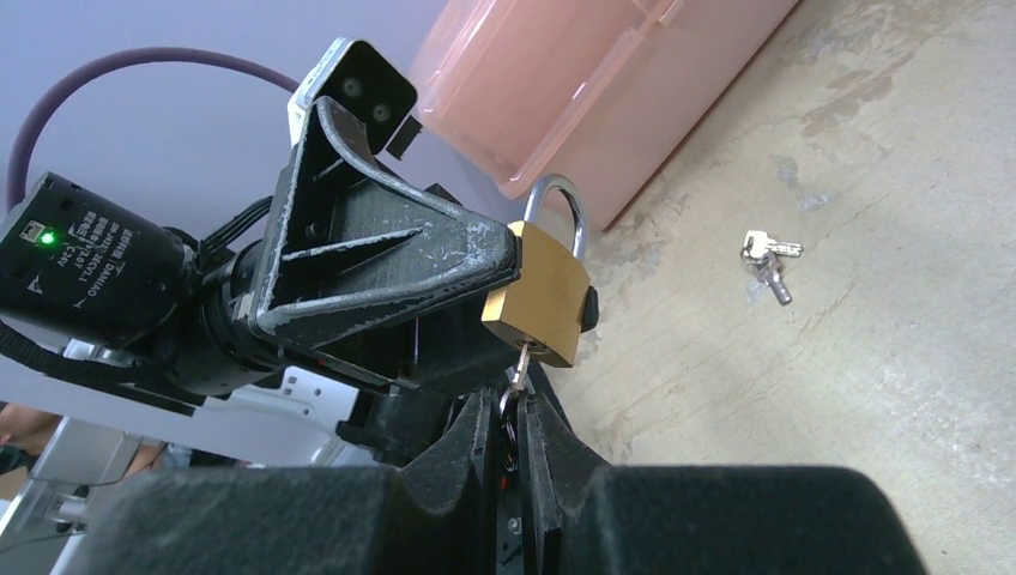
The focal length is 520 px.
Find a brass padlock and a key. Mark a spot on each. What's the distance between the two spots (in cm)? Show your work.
Brass padlock: pixel (534, 308), depth ~ 14.3 cm
Key: pixel (760, 244), depth ~ 35.7 cm
Offset across the image ~ 16.7 cm
Depth offset = 35.7 - 14.3 = 21.4 cm
Distance = sqrt(offset across the image**2 + depth offset**2) = sqrt(16.7**2 + 21.4**2) = 27.1 cm
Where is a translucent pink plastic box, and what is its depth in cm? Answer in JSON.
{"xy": [569, 86], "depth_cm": 41.2}
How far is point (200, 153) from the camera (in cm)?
56.8
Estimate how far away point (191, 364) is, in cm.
23.6
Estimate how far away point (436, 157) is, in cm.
62.6
